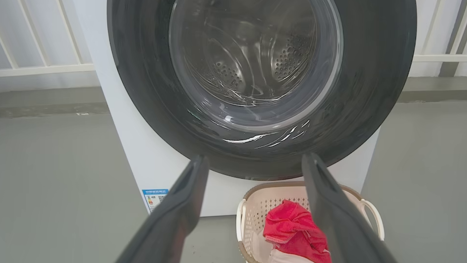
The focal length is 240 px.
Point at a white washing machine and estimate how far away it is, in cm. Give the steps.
Position in the image: (251, 44)
Edges: (101, 84), (403, 84)
Apparent size = 403 - 101 = 302 px
Real size ≈ 54.2 cm
Distance = focal length × real size / apparent size = 240 × 54.2 / 302 = 43.1 cm
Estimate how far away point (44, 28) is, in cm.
114.1
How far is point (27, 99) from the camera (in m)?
1.274
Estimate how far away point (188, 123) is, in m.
0.471
